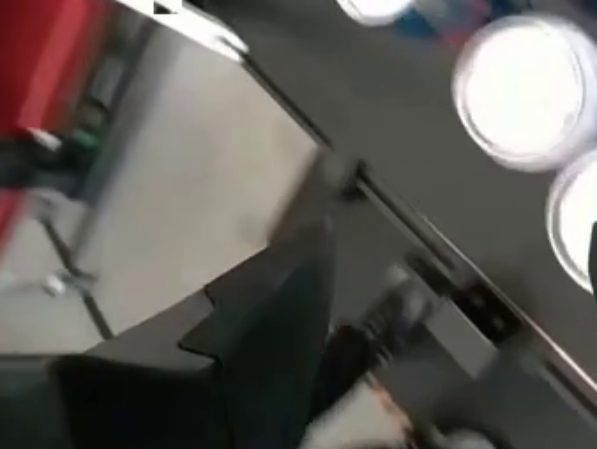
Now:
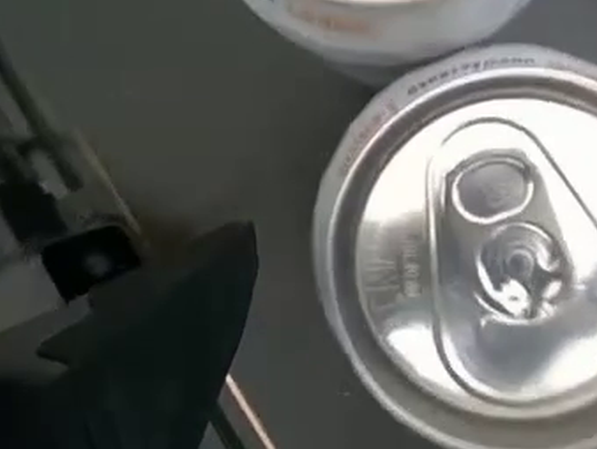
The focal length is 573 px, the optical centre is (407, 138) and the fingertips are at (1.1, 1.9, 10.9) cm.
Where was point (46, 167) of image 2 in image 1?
[436, 260]
